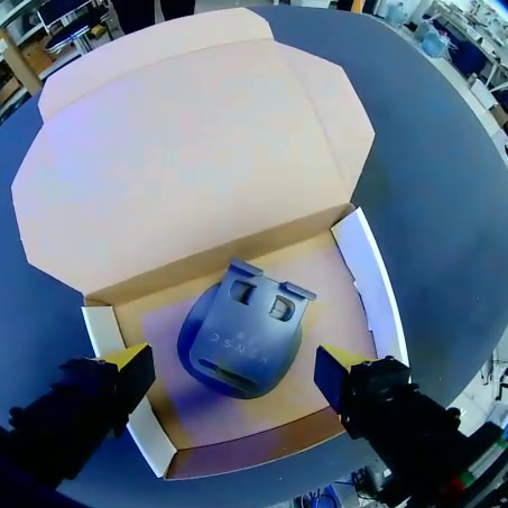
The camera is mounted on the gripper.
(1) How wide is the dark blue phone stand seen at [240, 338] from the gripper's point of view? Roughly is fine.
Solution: ~0.08 metres
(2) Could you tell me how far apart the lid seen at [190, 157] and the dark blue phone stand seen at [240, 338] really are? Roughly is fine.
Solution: ~0.11 metres
